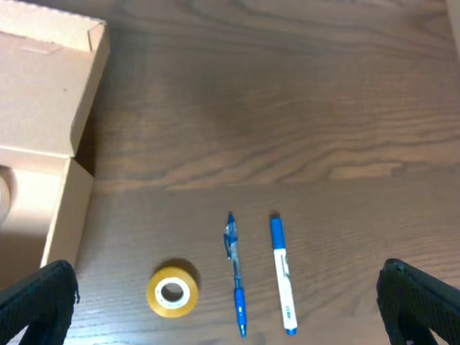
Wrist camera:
Q1. After going 11 centimetres forward, am I still short of the pen at pixel (x=230, y=238)?
A1. Yes.

Q2. After going 10 centimetres forward, am I still short of the box at pixel (x=14, y=54)?
A2. Yes.

Q3. Q: lateral offset of the box at pixel (x=14, y=54) from the end effector's fingertips.
A3. Approximately 21.5 centimetres to the left.

Q4. Estimate how far the pen at pixel (x=230, y=238) sits to the left or right of the gripper tips.
A4. About 0.6 centimetres to the right.

